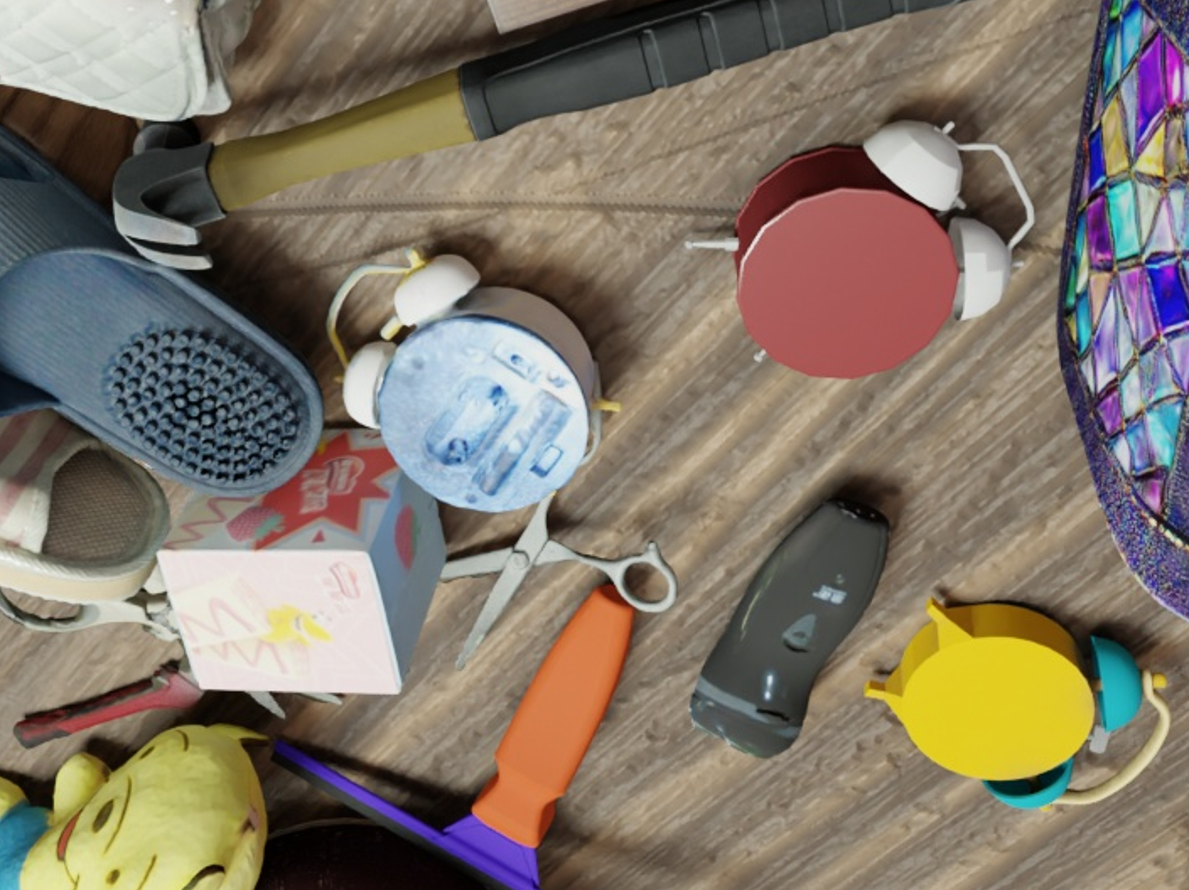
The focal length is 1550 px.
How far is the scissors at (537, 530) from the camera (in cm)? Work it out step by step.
Opposite edges: (457, 656), (677, 594)
Actual size across the view ≈ 10.3 cm
Size in the image = √((677 − 457)² + (656 − 594)²) = 229 px
Distance = focal length × actual size ÷ size in the image = 1550 × 10.3 ÷ 229 = 69.7 cm
